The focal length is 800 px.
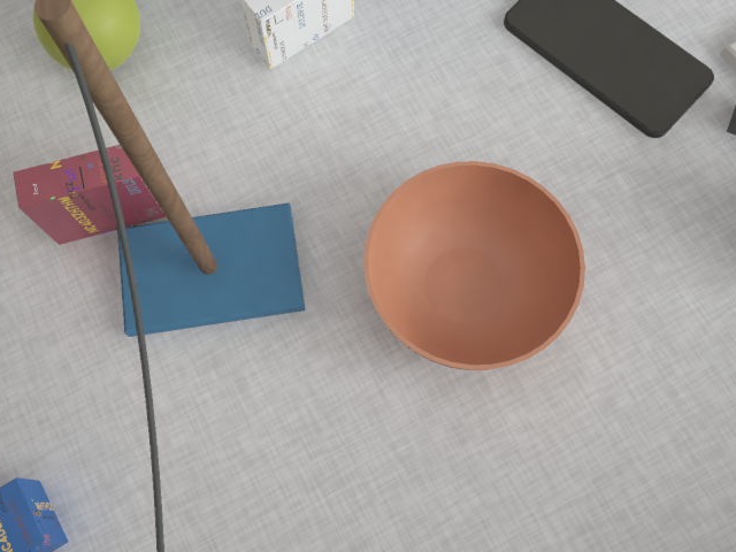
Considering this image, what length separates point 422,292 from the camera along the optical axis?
22.53 inches

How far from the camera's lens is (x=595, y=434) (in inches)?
21.59

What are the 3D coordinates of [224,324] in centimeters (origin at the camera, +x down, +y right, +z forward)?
(3.5, -10.2, 56.9)

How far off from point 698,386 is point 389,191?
9.99 inches

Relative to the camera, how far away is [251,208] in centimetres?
58.1

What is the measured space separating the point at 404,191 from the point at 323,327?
4.40 inches

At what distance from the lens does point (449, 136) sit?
0.613 m

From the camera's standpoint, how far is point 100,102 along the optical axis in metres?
0.332

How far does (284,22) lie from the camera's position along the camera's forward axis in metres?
0.588

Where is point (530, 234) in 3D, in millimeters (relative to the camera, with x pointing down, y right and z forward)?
(-29, 113, 566)

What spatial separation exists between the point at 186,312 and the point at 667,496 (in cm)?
34.4

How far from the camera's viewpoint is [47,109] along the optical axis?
2.030 ft

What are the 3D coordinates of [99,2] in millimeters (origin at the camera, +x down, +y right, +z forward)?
(-197, -193, 569)

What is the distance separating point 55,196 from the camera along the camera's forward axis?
516 mm

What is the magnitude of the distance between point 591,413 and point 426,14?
1.092ft

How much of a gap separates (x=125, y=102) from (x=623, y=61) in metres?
0.418

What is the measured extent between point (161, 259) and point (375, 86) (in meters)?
0.212

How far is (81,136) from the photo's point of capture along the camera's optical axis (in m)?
0.612
